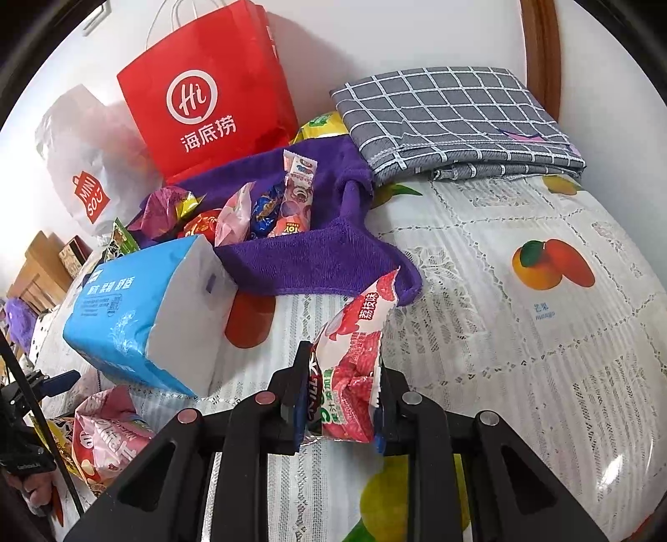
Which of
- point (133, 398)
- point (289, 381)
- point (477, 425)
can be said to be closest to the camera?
point (477, 425)

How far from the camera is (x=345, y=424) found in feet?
0.231

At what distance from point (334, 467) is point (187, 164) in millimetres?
419

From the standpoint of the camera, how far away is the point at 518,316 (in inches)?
4.86

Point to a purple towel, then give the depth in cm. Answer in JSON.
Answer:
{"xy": [317, 259], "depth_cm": 15.3}

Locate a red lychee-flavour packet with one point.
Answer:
[358,329]

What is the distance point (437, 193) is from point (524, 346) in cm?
16.1

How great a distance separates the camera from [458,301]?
140mm

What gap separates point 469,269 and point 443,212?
0.069 m

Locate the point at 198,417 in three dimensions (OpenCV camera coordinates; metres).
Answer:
(-0.043, 0.041, 0.062)

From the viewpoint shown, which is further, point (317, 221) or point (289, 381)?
point (317, 221)

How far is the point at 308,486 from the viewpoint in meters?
0.090

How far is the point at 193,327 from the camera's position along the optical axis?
13.1 centimetres

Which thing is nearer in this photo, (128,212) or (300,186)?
(300,186)

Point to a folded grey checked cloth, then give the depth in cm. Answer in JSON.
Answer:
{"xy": [454, 120], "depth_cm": 25.7}

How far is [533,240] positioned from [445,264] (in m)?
0.085

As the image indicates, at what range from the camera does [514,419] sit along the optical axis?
89 mm

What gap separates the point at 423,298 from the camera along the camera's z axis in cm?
14.7

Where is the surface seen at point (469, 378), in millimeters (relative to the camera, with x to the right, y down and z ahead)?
(65, 47, 110)

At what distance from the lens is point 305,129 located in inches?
12.14
